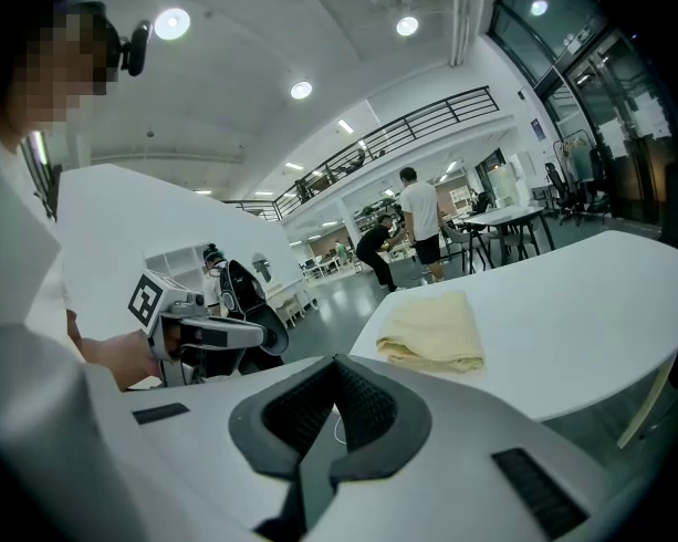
Query: Find the depth of the spot at pixel (258, 274).
Options: 4.39 metres | 2.92 metres
Result: 2.92 metres
Query: If you measured from the camera, would the spot at pixel (301, 126) or the spot at pixel (405, 174) be closer?
Options: the spot at pixel (301, 126) | the spot at pixel (405, 174)
Result: the spot at pixel (405, 174)
Query: So how far is the spot at pixel (258, 274) from the spot at pixel (233, 157)?
Options: 5.68 metres | 2.76 metres
Result: 5.68 metres
Query: how far is the spot at pixel (301, 126) from the spot at pixel (399, 128) in real life
Options: 1.87 metres | 3.25 metres
Result: 3.25 metres
Query: Determine whether the spot at pixel (233, 157) or the spot at pixel (348, 135) is closer to the camera.
Options: the spot at pixel (233, 157) | the spot at pixel (348, 135)
Result: the spot at pixel (233, 157)
Query: Which is the closer of the two, the spot at pixel (399, 128) or the spot at pixel (239, 180)?
Options: the spot at pixel (239, 180) | the spot at pixel (399, 128)
Result: the spot at pixel (399, 128)
